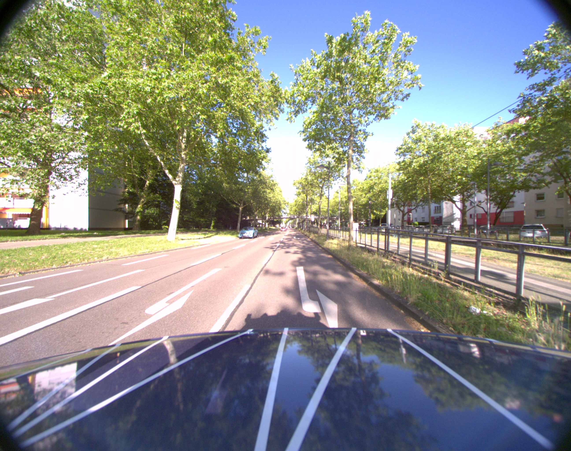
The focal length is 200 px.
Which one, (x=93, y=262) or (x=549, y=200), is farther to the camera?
(x=549, y=200)

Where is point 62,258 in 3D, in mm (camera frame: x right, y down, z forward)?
(-10026, 1368, 8986)

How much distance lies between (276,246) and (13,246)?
1458cm

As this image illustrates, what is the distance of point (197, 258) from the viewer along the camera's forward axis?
35.6 ft

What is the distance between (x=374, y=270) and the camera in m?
5.89

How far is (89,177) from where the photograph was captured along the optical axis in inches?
932

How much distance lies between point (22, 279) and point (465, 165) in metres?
30.2

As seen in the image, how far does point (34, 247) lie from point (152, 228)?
2153 cm

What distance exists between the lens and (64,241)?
1384cm

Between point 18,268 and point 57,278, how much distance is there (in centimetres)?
177

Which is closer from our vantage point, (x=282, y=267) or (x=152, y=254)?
(x=282, y=267)

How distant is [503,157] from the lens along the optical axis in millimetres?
24613

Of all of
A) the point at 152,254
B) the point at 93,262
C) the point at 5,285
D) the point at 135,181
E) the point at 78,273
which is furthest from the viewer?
the point at 135,181

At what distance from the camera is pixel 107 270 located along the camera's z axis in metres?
8.08

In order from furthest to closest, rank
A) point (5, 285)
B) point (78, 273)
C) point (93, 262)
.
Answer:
1. point (93, 262)
2. point (78, 273)
3. point (5, 285)

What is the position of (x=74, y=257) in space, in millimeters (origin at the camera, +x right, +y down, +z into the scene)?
(-9901, 1377, 9347)

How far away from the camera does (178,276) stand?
6.98 m

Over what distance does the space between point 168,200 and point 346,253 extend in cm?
3411

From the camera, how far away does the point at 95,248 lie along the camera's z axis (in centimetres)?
1127

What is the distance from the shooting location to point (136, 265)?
9006 mm

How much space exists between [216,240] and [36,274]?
14.2 m

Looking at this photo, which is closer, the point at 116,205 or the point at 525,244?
the point at 525,244

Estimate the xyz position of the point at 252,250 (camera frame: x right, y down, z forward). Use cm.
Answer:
(-239, 157, 1412)
